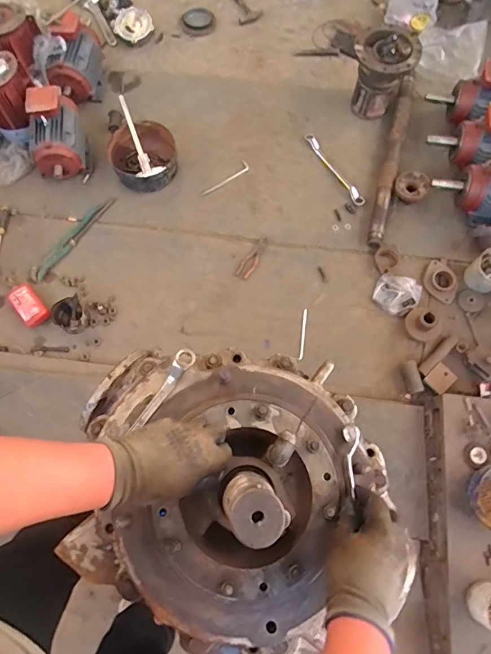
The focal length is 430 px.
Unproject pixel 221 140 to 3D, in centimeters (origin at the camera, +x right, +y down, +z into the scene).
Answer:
(-9.7, -75.2, 173.7)

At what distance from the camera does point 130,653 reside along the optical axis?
83.6 centimetres

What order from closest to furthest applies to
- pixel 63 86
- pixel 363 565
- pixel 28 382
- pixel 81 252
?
pixel 363 565
pixel 28 382
pixel 81 252
pixel 63 86

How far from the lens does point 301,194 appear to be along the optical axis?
1639 mm

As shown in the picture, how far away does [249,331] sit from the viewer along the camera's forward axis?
1459 mm

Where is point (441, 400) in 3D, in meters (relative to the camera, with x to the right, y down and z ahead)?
(0.601, 0.226, 1.323)

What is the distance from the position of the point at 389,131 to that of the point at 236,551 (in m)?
1.676

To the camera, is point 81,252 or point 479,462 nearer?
point 479,462

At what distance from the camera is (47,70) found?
1681mm

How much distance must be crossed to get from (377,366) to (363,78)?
1.082 metres

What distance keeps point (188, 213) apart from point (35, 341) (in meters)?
0.693

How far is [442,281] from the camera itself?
1.488 m

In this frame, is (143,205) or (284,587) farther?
(143,205)

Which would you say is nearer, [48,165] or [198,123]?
[48,165]

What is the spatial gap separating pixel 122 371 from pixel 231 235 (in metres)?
0.902

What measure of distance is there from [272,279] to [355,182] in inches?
20.95

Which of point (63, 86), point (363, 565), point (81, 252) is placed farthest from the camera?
point (63, 86)

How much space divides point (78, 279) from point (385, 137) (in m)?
1.285

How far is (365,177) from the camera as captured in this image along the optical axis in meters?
1.663

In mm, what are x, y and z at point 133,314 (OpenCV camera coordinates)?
(-378, -41, 1455)

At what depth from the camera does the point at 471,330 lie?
144.8 centimetres

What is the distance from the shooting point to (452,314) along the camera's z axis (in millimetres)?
1477

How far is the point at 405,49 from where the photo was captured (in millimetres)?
1550
